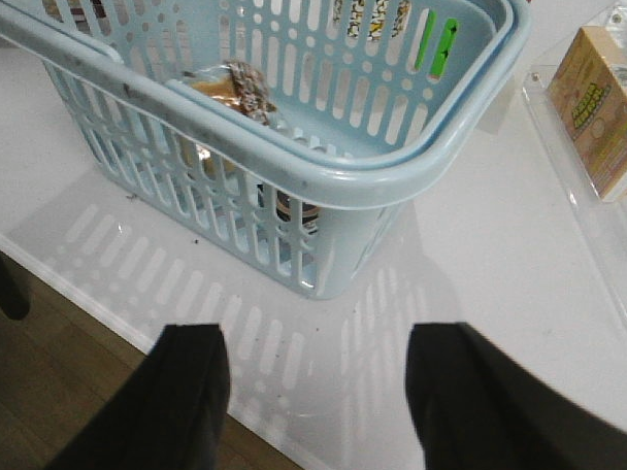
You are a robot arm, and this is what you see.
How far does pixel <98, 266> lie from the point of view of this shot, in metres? I'd say 0.400m.
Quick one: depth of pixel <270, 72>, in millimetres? Maybe 488mm.
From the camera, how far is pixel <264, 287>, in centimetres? 40.1cm, roughly.
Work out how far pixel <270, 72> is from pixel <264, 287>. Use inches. About 8.5in apart.
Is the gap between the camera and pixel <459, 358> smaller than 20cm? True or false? true
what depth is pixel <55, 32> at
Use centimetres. It's about 27.3cm away.
